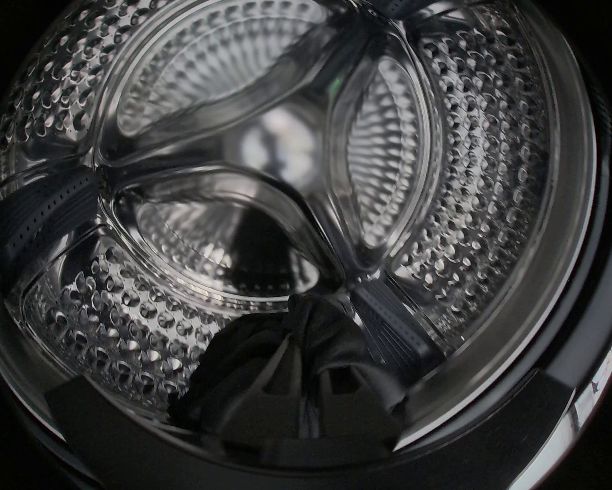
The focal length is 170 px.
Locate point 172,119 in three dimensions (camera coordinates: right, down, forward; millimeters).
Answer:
(-132, -125, 111)

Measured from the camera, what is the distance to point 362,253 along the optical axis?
0.256 metres

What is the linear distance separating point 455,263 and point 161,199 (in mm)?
398

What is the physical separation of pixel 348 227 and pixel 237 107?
0.190 meters

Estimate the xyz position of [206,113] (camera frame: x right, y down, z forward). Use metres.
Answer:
(-0.095, -0.125, 0.117)

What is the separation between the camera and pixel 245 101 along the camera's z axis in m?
0.120

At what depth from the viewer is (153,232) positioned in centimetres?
14.4

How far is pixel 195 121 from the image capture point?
0.391 feet

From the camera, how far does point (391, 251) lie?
0.884ft

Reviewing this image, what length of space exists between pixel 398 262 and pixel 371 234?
0.260 feet

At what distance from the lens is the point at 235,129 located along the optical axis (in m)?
0.135

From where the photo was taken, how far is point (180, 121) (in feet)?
0.379

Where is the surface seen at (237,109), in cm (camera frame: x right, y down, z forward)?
(-6.5, -12.8, 12.4)

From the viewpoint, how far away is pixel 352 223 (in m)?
0.223

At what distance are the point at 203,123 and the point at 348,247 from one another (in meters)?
0.233

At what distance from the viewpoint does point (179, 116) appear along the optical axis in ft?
0.364
